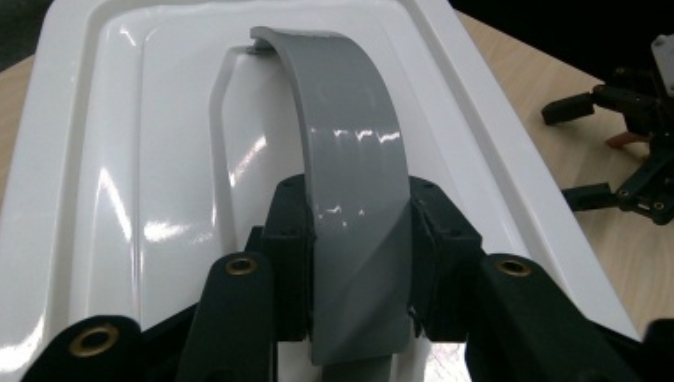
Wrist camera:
[request] Which one is closer up, point (637, 254) or point (646, 154)?
1. point (637, 254)
2. point (646, 154)
[reply] 1
[request] Tell me which of point (643, 273) and point (498, 67) is more distant from the lens.
1. point (498, 67)
2. point (643, 273)
[reply] 1
[request] is point (574, 104) closer than 70 cm to the camera
1. Yes
2. No
[reply] 1
[request] From point (650, 110), how far is point (646, 154)?
1. 13.8 cm
2. 9.5 cm
[reply] 2
[request] what depth is point (650, 110) at
1. 15.6 cm
2. 58.4 cm
3. 30.2 cm
[reply] 3
